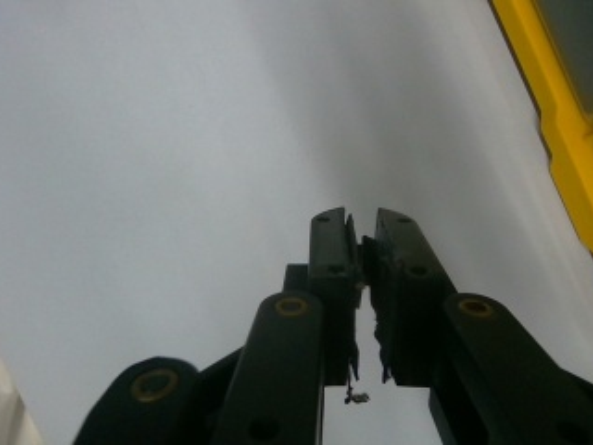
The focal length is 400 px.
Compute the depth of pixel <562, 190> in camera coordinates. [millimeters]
227mm
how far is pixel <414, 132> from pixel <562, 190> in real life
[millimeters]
94mm
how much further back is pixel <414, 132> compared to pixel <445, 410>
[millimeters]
164mm
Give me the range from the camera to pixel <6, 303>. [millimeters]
230mm
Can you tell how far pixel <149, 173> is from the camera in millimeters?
230mm
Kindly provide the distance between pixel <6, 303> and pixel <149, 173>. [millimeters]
105mm
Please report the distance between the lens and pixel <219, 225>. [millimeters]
231mm
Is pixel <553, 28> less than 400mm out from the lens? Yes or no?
yes
